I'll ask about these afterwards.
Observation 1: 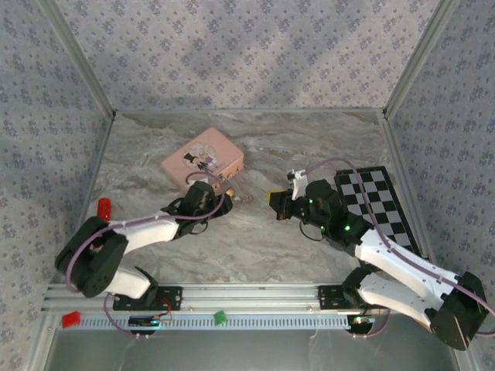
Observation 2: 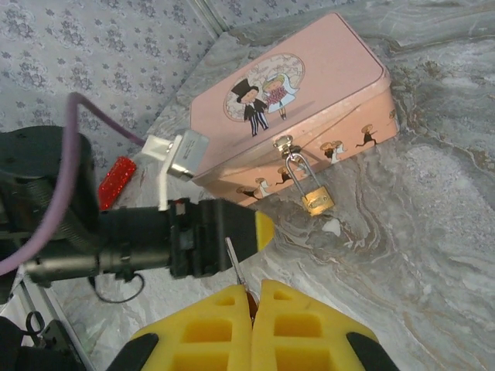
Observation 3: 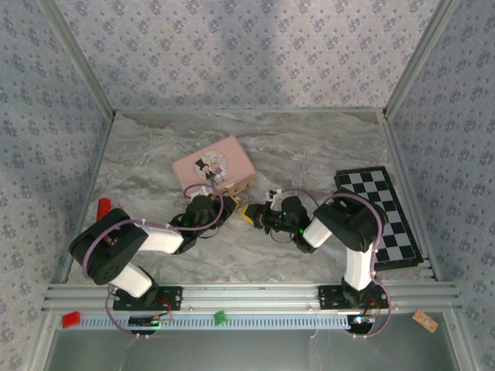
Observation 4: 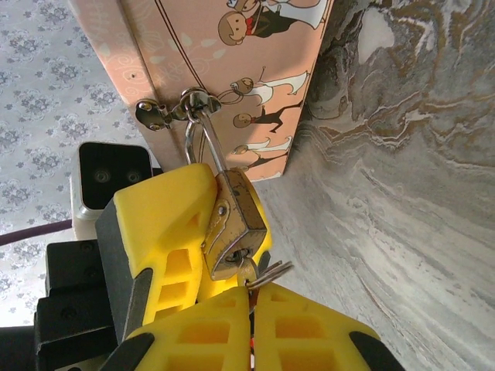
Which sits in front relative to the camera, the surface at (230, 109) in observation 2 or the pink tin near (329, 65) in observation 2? pink tin near (329, 65) in observation 2
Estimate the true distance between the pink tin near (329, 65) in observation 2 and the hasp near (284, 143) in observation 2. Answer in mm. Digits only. 105
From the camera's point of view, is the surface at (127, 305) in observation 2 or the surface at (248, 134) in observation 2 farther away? surface at (127, 305) in observation 2
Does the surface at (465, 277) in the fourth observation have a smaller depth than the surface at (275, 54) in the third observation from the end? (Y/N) Y
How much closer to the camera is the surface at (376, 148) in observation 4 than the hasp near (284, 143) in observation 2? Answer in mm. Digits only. 208
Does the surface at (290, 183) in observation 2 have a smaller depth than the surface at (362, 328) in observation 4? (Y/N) N
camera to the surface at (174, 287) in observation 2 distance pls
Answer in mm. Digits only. 398
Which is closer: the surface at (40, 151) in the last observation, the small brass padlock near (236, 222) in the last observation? small brass padlock near (236, 222) in the last observation
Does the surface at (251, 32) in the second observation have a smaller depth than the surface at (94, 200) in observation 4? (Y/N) N
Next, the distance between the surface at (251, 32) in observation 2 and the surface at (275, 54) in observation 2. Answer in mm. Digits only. 345
